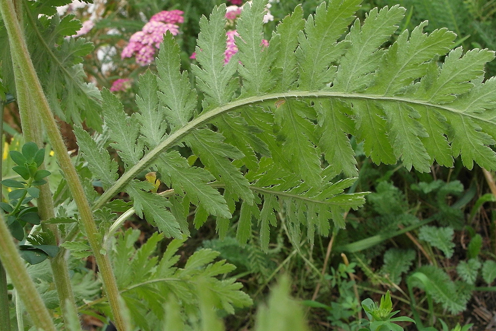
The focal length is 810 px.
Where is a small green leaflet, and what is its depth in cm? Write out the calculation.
Position in the image: (153, 208)
Opposite edges: (130, 182), (179, 237)
Size in the image = √((179 - 130)² + (237 - 182)²) = 74 px
Actual size ≈ 2.8 cm
Distance = focal length × actual size / size in the image = 810 × 2.8 / 74 = 30.6 cm
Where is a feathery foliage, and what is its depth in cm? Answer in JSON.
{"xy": [304, 118], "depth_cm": 31.0}
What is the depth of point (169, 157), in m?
0.31
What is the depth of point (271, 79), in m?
0.31
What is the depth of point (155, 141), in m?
0.32
